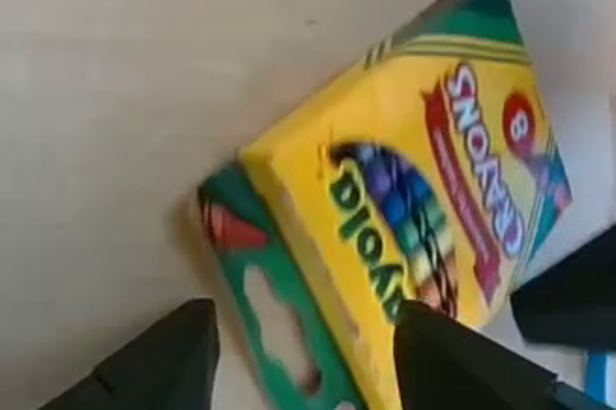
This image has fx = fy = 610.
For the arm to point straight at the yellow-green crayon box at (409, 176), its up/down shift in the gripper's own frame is 2.1 cm up.
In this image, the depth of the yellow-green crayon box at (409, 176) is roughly 12.4 cm.
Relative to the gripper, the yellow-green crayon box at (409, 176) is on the right.
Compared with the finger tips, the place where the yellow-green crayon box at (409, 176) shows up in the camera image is higher.
